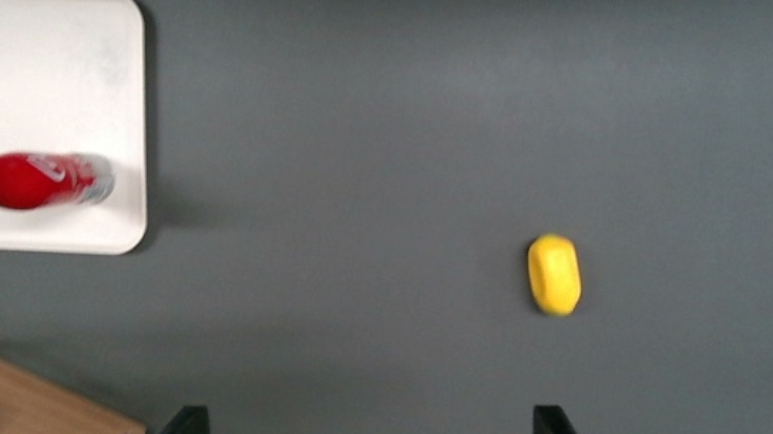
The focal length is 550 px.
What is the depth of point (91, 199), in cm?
54.2
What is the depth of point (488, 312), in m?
0.588
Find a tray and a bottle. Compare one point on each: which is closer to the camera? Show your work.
Tray: pixel (40, 71), depth: about 55.9 cm
Bottle: pixel (17, 178), depth: about 43.6 cm
Depths: 43.6 < 55.9
Answer: bottle
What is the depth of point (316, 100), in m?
0.563
